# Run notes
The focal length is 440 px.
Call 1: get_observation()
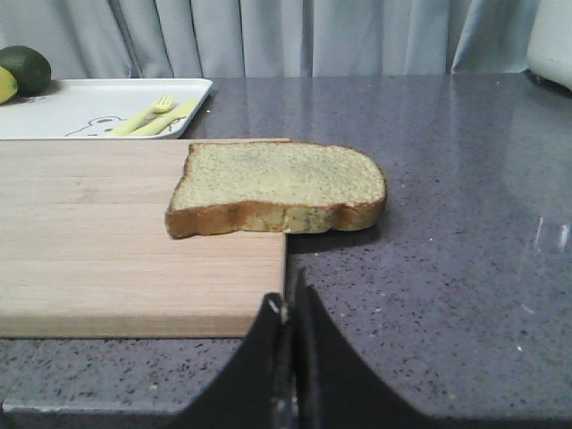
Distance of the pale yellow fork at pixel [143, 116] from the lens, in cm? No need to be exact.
50

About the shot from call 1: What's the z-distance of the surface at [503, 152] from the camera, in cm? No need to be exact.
42

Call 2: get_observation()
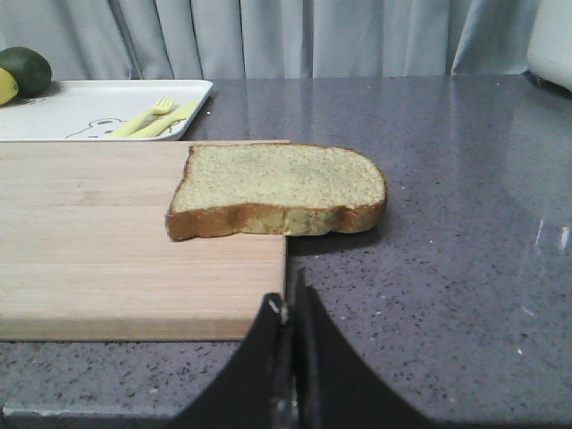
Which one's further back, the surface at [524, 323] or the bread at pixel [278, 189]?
bread at pixel [278, 189]

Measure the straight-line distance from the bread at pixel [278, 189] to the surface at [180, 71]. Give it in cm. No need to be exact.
52

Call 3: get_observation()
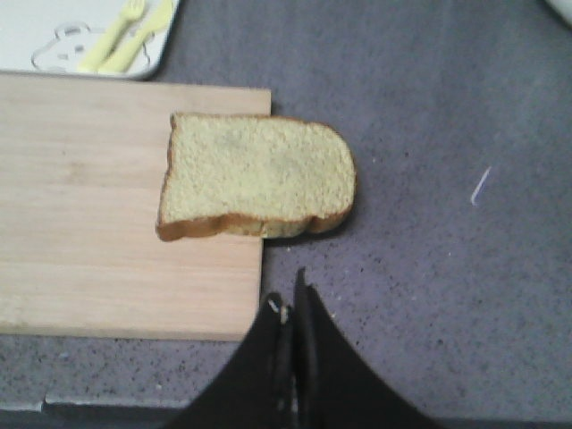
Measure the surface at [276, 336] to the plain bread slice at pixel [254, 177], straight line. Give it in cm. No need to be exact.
24

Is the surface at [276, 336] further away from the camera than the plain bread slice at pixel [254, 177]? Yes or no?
No.

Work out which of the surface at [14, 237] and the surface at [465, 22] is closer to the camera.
surface at [14, 237]

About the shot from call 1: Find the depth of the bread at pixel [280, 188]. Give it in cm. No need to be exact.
28

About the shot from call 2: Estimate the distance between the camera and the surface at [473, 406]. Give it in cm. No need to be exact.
18

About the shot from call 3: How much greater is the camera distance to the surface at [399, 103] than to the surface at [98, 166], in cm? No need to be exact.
10

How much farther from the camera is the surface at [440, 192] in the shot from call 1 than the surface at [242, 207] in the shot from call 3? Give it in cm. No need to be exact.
5

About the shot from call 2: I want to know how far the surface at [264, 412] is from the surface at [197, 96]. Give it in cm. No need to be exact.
58

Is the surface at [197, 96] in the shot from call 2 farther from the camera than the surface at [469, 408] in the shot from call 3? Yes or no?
Yes.

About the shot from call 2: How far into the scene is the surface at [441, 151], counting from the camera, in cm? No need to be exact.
43

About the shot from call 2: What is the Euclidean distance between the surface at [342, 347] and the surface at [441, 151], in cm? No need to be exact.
38

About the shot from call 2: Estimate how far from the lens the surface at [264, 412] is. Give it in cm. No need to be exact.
6

